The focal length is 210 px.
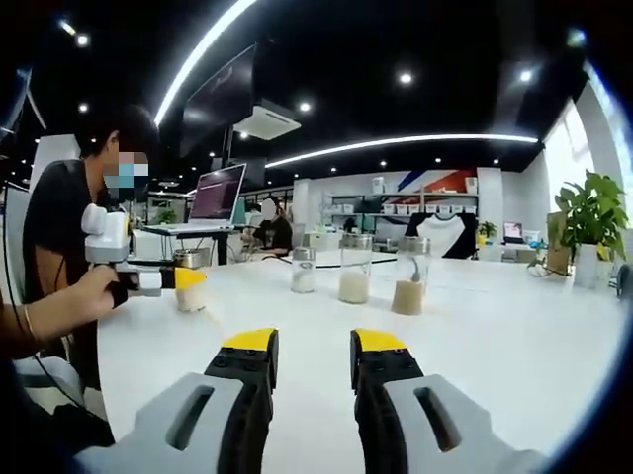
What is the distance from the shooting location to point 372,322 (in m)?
0.273

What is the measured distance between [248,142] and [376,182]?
3.424 m

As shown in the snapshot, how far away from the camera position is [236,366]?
6.4 cm

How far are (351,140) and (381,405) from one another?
192.56 inches

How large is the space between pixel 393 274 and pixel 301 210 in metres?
5.341

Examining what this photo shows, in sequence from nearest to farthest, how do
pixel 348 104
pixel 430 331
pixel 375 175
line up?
pixel 430 331, pixel 348 104, pixel 375 175

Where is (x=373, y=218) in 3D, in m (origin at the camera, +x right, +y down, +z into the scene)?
(1.174, -0.358, 4.011)

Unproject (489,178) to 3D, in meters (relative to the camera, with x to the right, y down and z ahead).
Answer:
(4.131, -1.385, 3.476)

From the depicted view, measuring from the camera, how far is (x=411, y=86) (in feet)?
7.121

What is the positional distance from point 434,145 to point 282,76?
369.0 centimetres

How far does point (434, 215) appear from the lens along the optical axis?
3.691ft

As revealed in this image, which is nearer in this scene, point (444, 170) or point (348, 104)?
point (348, 104)

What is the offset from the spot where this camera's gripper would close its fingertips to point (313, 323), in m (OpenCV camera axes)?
(-0.013, 0.065, 0.144)

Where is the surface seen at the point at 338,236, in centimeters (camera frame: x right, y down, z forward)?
(46.1, -0.4, 389.7)

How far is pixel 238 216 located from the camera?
1.895 m

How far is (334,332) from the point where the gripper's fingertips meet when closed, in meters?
0.137

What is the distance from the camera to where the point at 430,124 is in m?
3.109

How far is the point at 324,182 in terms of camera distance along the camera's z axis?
5.880m

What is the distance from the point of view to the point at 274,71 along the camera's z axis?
2.091m

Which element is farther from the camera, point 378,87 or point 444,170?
point 444,170

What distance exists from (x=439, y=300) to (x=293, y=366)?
316 millimetres

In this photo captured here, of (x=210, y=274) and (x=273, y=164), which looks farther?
(x=273, y=164)

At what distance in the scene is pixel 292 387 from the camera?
14.0 centimetres

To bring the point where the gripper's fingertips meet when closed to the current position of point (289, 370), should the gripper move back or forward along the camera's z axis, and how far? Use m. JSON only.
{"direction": "forward", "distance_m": 0.037}

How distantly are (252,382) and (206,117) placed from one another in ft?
3.171

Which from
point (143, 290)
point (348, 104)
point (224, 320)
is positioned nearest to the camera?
point (143, 290)

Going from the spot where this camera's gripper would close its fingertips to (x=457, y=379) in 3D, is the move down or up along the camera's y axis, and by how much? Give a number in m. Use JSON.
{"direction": "down", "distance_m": 0.077}
